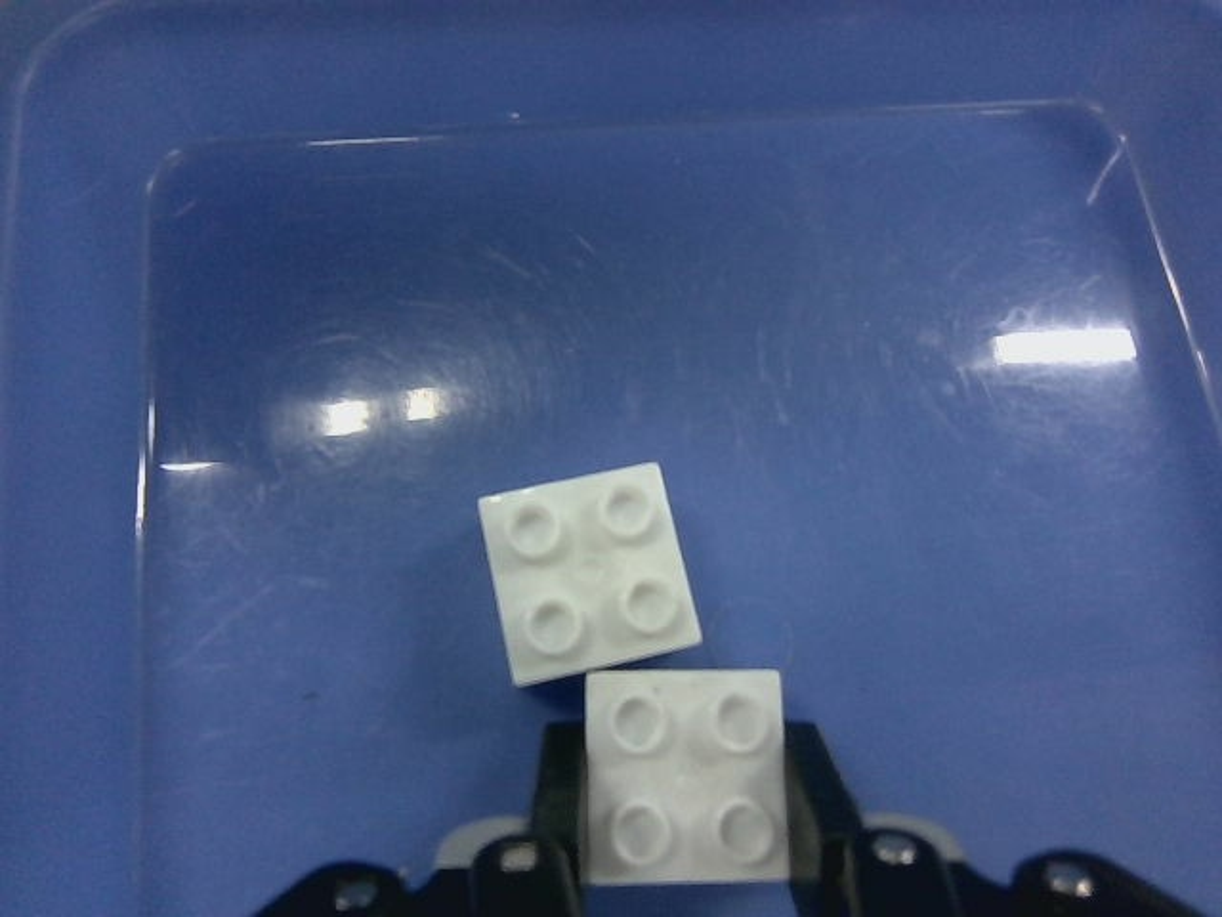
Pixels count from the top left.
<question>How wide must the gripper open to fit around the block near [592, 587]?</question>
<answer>About 3.1 cm</answer>
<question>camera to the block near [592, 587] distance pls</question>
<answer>About 14.8 cm</answer>
